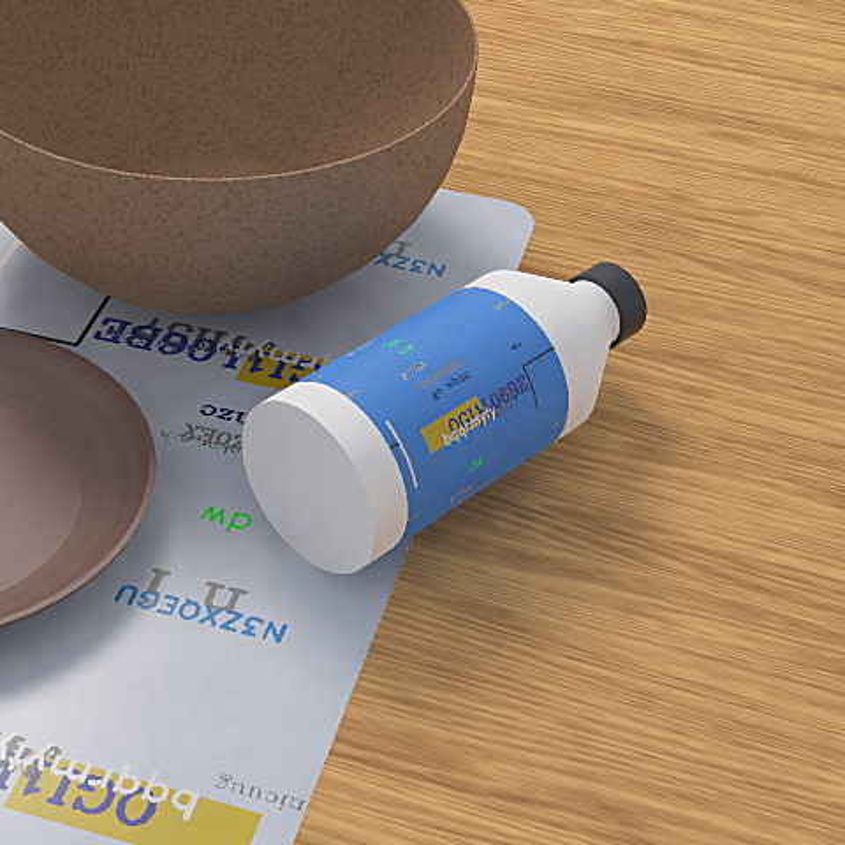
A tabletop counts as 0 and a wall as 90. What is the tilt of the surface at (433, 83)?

72 degrees

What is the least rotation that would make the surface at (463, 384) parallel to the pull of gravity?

56 degrees

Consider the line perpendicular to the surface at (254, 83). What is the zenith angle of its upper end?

48 degrees

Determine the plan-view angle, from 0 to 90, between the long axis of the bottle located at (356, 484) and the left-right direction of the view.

46 degrees

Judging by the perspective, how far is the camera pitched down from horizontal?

40 degrees

